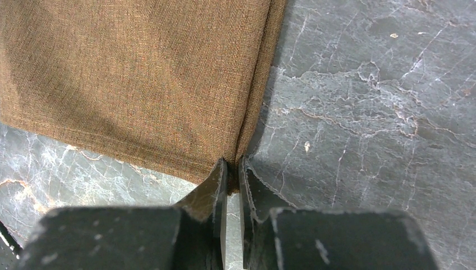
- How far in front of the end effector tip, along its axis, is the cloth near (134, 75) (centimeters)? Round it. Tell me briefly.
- Approx. 6 cm.
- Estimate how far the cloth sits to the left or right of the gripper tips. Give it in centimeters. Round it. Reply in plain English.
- 7 cm to the left to line up with the cloth.
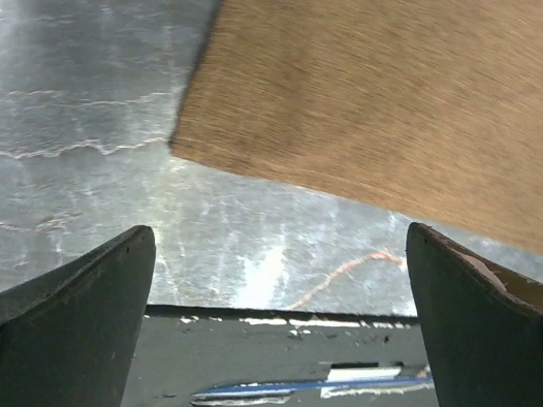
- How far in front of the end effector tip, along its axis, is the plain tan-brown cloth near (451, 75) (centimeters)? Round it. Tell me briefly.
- Approx. 8 cm.
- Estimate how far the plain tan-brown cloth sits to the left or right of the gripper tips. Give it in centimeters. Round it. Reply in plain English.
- 8 cm to the right to line up with the plain tan-brown cloth.
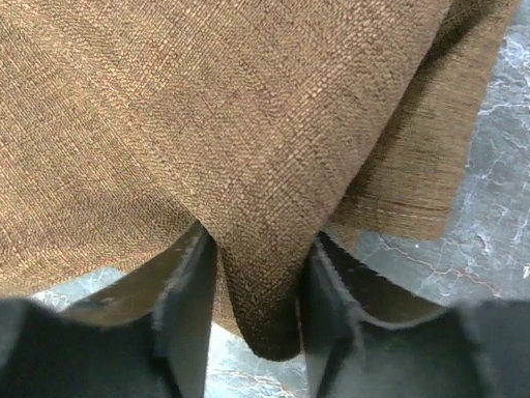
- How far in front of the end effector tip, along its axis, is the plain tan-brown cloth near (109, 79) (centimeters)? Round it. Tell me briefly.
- Approx. 2 cm.
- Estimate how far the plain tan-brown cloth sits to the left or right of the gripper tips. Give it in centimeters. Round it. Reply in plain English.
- 4 cm to the left to line up with the plain tan-brown cloth.
